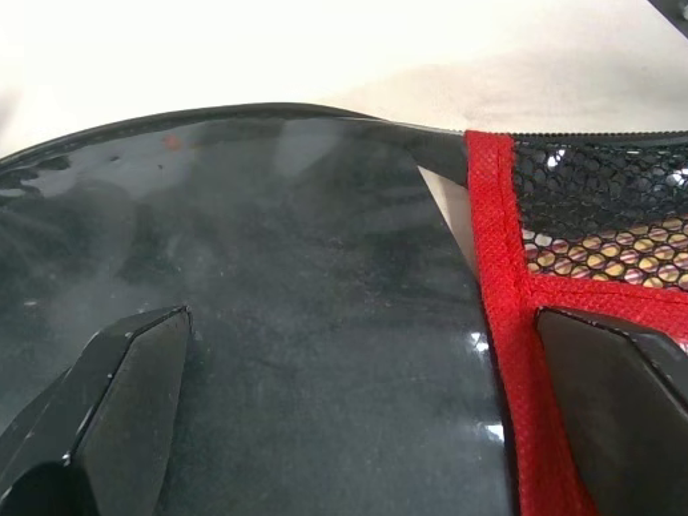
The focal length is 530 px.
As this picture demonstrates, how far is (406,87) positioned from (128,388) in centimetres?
15.2

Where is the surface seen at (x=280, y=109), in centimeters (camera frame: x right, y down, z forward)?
(-1.9, -4.3, 15.3)

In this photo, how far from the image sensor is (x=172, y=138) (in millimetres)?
142

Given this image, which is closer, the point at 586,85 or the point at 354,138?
the point at 354,138

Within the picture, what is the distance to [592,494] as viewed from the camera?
0.081 metres

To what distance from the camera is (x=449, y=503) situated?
3.39 inches

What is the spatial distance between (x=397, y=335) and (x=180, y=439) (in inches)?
1.82

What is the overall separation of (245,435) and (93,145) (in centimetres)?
9.3

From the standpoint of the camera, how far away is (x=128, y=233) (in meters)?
0.122

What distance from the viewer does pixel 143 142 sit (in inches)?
5.57

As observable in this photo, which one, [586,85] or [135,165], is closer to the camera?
[135,165]

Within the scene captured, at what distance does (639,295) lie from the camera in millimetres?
105

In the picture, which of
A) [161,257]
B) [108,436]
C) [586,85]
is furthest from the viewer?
[586,85]

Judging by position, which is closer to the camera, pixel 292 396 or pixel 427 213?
pixel 292 396

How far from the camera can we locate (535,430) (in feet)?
0.300

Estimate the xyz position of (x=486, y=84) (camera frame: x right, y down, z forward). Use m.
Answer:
(0.050, -0.061, 0.187)

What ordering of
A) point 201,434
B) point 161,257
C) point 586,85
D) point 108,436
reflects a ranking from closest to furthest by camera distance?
point 108,436
point 201,434
point 161,257
point 586,85

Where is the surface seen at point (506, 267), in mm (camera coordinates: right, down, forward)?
(34, 2, 112)

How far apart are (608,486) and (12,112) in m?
0.209

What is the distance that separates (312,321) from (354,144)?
0.058 metres

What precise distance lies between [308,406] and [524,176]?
7.5cm

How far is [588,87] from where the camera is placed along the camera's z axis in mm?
182

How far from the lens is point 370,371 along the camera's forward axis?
0.102 meters
